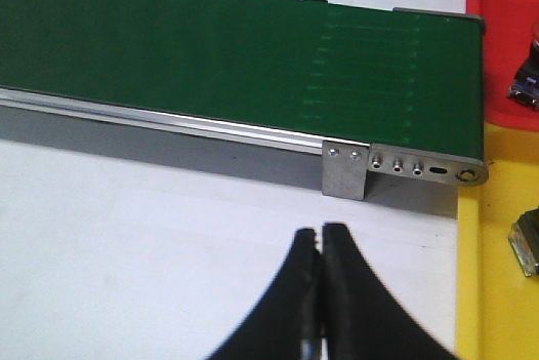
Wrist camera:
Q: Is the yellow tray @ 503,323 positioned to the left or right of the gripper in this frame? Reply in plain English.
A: Right, as far as I can tell.
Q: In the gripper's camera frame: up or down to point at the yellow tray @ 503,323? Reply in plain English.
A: Down, in the camera frame.
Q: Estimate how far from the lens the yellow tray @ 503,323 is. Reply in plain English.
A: 33.5 centimeters.
